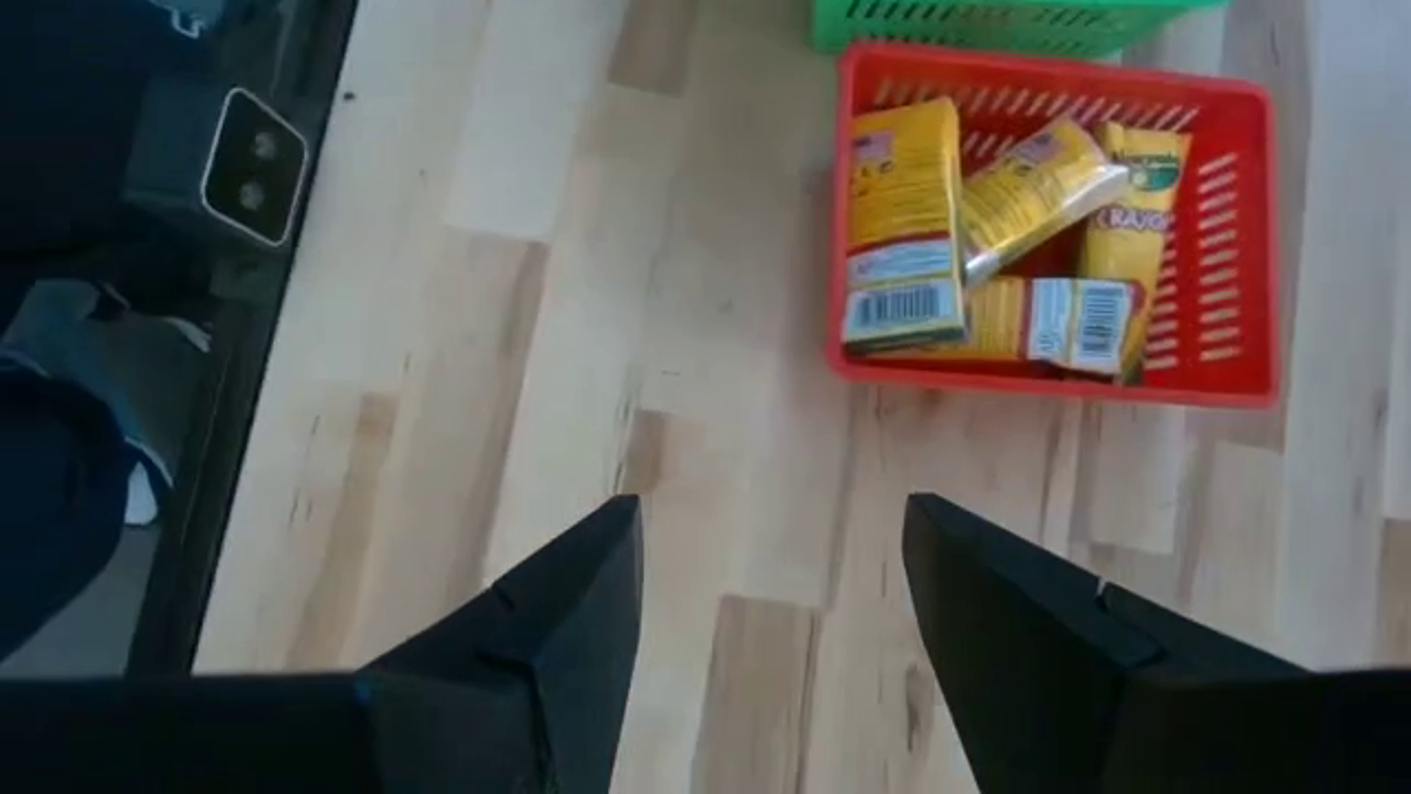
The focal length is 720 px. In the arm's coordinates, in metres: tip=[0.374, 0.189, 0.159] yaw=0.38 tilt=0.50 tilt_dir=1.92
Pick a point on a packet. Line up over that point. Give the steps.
Packet: pixel (905, 309)
Where the gripper would land: (739, 506)
Error right in the image: about 0.046 m
Error up in the image: about 0.059 m
Image right, in the arm's axes = (cos(yaw), sin(yaw)) = (cos(0.38), sin(0.38)) = (0.929, 0.371)
Image up, in the arm's axes = (-sin(yaw), cos(yaw)) = (-0.371, 0.929)
Move = error right * image right + error up * image up = 0.046 * (0.929, 0.371) + 0.059 * (-0.371, 0.929) = (0.021, 0.072) m
New position = tip + move = (0.374, 0.189) + (0.021, 0.072) = (0.395, 0.261) m
Distance to move = sqrt(0.021^2 + 0.072^2) = 0.075 m
Lined up before the move (within 0.02 m)? 0.075 >= 0.02, so no
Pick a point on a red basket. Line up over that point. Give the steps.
Red basket: pixel (1213, 340)
Where the gripper would land: (739, 506)
Error right in the image: about 0.167 m
Error up in the image: about 0.059 m
Image right, in the arm's axes = (cos(yaw), sin(yaw)) = (cos(0.38), sin(0.38)) = (0.929, 0.371)
Image up, in the arm's axes = (-sin(yaw), cos(yaw)) = (-0.371, 0.929)
Move = error right * image right + error up * image up = 0.167 * (0.929, 0.371) + 0.059 * (-0.371, 0.929) = (0.133, 0.117) m
New position = tip + move = (0.374, 0.189) + (0.133, 0.117) = (0.507, 0.306) m
Distance to move = sqrt(0.133^2 + 0.117^2) = 0.177 m
Lined up before the move (within 0.02 m)? 0.177 >= 0.02, so no
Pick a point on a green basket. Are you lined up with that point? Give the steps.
Green basket: pixel (1061, 36)
Where the gripper would land: (739, 506)
Error right in the image: about 0.117 m
Error up in the image: about 0.173 m
Image right, in the arm's axes = (cos(yaw), sin(yaw)) = (cos(0.38), sin(0.38)) = (0.929, 0.371)
Image up, in the arm's axes = (-sin(yaw), cos(yaw)) = (-0.371, 0.929)
Move = error right * image right + error up * image up = 0.117 * (0.929, 0.371) + 0.173 * (-0.371, 0.929) = (0.045, 0.204) m
New position = tip + move = (0.374, 0.189) + (0.045, 0.204) = (0.419, 0.393) m
Distance to move = sqrt(0.045^2 + 0.204^2) = 0.209 m
Lined up (within 0.02 m)? 0.209 >= 0.02, so no
